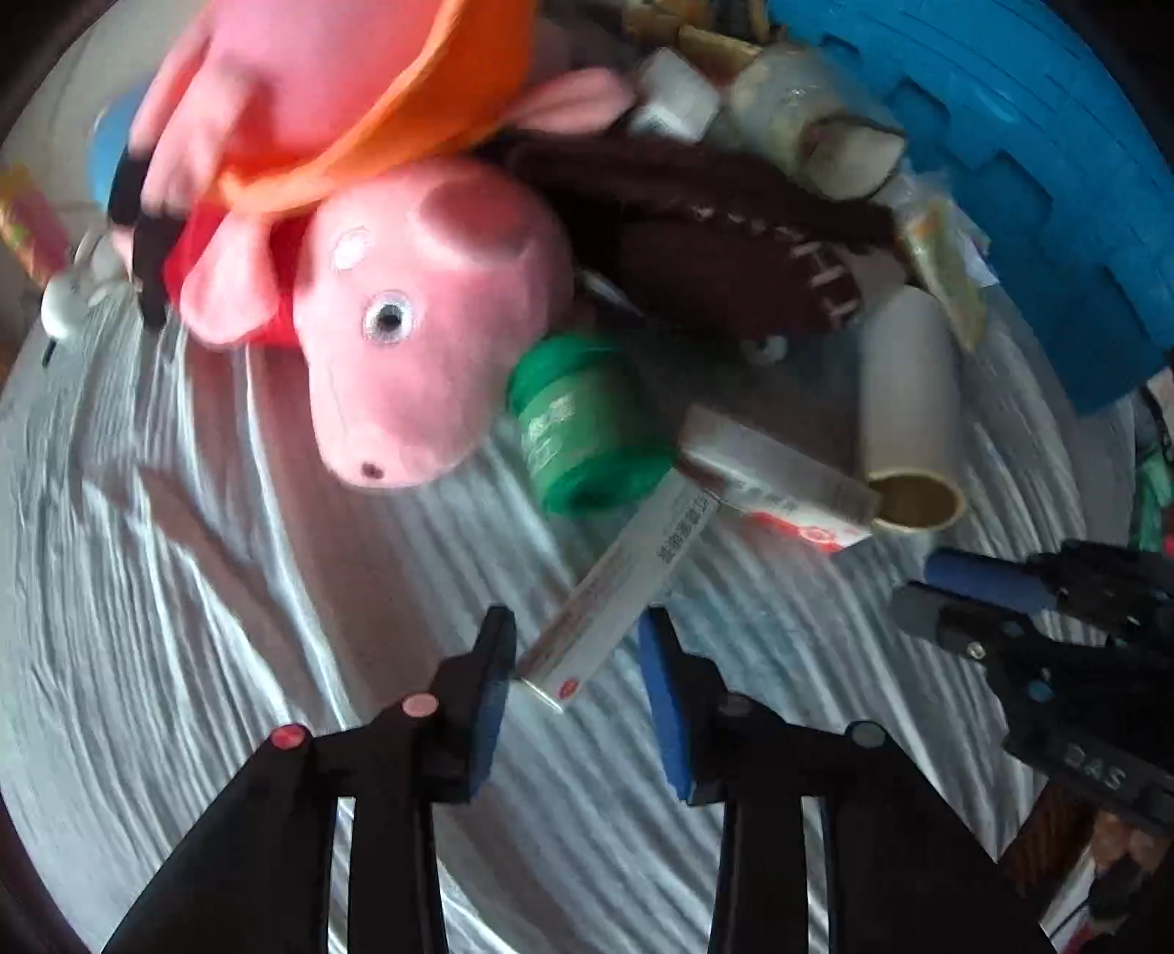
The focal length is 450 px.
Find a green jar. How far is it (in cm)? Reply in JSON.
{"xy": [580, 423], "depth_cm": 10.2}
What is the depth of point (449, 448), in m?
0.114
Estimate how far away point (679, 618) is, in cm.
13.9
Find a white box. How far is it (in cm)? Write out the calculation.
Pixel: (624, 588)
Endpoints: (536, 693), (698, 488)
Size in pixels = √((698 − 536)² + (693 − 488)²) = 261 px
Actual size ≈ 6.6 cm
Depth = focal length × actual size / size in pixels = 450 × 6.6 / 261 = 11.4 cm
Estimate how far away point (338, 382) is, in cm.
10.4
